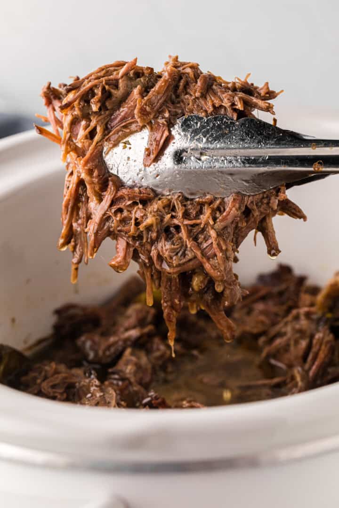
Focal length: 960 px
Question: Point (17, 246) farther than point (108, 220) by? Report lengths in centimetres.
Answer: Around 11.6 cm deeper.

Question: Tell me the distance from the viewpoint to the shredded beef @ (148, 217). Report lengths in centimetres.
Answer: It's about 44.3 cm away.

Question: Where along the depth axis is point (239, 121), counting from the camera? Report lengths in centimetres.
Answer: The depth is 43.4 cm.

Question: Estimate depth: point (191, 356). Report lengths in centimetres.
Answer: It's 58.7 cm away.

Question: Not the pixel distance, the real one: how far is point (108, 220) from the shredded beef @ (148, 217)? Report lengths in centimetres.
Answer: approx 2.1 cm

Question: Kindly provide the distance between point (191, 356) and point (17, 246). Report lengths in centimetres.
Answer: ~12.4 cm

